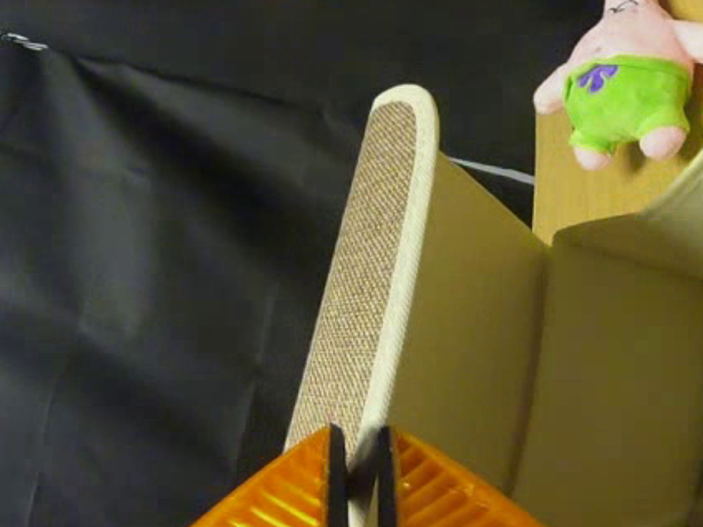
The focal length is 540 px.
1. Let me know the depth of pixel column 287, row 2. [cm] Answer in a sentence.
From the lens, pixel column 287, row 2 is about 89.4 cm away.
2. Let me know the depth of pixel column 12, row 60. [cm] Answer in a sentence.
From the lens, pixel column 12, row 60 is about 112.4 cm away.
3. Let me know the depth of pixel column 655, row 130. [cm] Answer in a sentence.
From the lens, pixel column 655, row 130 is about 40.7 cm away.
